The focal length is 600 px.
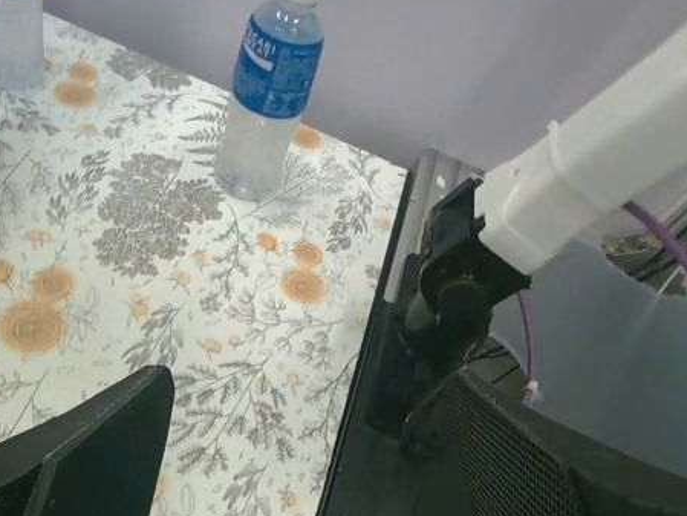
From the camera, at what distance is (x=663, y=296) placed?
2.331 feet

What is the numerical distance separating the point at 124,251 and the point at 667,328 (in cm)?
57.4

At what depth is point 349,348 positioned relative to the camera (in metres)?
0.500

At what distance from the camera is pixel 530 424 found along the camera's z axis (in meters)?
0.102

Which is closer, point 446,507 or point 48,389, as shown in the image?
point 48,389

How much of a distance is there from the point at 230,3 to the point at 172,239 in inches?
11.68

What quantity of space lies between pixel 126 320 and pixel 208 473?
0.134 metres

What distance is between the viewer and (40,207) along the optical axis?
1.597 ft

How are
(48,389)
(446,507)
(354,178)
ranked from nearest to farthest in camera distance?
(48,389) → (446,507) → (354,178)

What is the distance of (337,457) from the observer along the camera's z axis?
16.87 inches

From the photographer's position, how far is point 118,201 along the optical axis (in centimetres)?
52.0

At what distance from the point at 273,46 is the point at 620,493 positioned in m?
0.450

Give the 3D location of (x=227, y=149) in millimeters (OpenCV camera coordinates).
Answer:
(-106, -98, 550)

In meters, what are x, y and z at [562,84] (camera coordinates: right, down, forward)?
(0.230, -0.181, 0.658)

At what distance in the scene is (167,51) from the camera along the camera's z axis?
707mm

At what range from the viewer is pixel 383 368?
485 mm

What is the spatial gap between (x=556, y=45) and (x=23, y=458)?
0.654 m

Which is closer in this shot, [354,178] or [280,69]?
[280,69]

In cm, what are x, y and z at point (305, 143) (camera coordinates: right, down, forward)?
(-4.3, -12.5, 67.0)

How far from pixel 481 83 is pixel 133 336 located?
0.457 metres

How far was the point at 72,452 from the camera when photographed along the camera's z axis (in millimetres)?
87

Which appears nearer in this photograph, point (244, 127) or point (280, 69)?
point (280, 69)

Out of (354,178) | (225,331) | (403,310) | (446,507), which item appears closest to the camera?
(446,507)
